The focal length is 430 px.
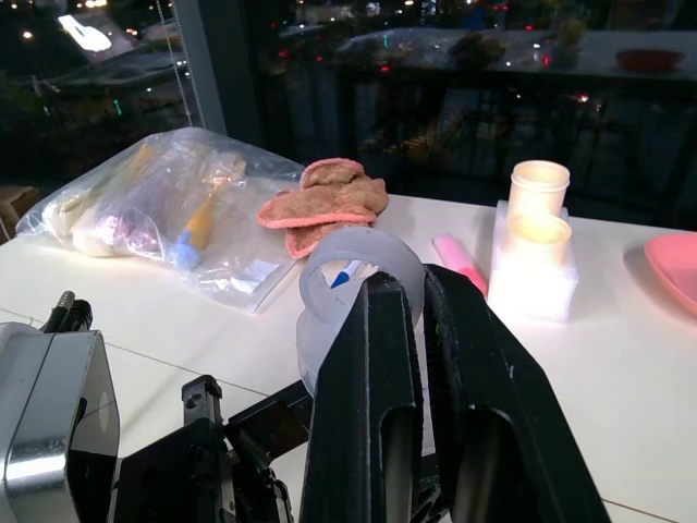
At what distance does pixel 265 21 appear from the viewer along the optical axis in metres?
1.000

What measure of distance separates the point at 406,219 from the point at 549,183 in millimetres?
205

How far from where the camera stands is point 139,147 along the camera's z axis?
69.5cm

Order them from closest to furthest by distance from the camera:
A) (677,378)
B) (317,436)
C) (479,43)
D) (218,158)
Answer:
(317,436) < (677,378) < (218,158) < (479,43)

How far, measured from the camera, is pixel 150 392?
380 millimetres

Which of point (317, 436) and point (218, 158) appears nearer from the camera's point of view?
point (317, 436)

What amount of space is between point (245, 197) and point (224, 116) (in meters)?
0.530

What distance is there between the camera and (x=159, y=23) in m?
0.902

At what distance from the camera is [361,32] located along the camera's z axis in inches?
36.87

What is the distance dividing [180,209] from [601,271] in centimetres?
52.0

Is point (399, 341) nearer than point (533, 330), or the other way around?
point (399, 341)

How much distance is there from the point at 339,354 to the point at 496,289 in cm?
38.8

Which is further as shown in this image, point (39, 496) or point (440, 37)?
point (440, 37)

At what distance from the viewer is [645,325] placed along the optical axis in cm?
41.1

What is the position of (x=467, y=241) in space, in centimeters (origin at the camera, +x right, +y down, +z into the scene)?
(15.6, -2.5, 54.7)

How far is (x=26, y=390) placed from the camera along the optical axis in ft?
0.263

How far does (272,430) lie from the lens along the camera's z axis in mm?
155

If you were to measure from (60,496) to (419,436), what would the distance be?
0.063 meters

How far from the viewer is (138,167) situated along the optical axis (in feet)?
2.145

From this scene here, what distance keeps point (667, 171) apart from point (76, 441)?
108.6 cm

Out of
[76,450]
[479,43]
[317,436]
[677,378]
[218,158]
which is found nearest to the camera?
[317,436]

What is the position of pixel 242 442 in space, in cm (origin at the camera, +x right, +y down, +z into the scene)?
(-3.6, 6.4, 15.3)

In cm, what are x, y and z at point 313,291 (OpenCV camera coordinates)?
(-0.9, 0.9, 12.7)
